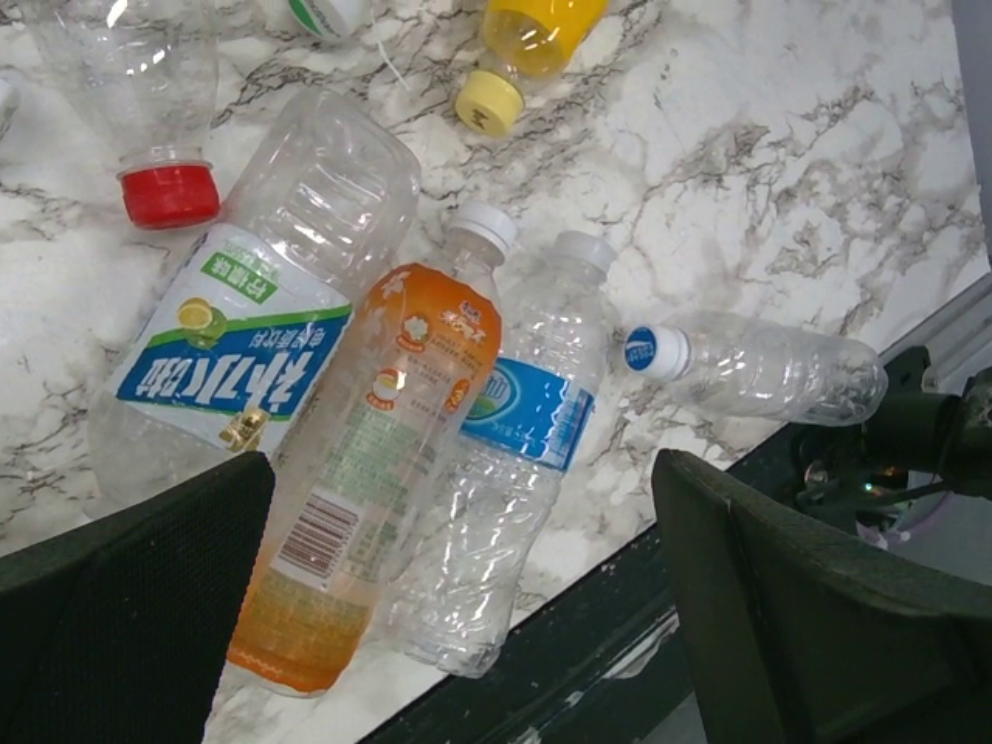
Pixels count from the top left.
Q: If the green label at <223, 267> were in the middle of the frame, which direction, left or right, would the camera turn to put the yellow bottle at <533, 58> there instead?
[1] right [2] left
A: 1
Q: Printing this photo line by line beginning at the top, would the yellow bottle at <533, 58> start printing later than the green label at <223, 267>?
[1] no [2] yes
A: 1
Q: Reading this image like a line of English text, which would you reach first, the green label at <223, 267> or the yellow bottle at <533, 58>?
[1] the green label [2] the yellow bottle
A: 1
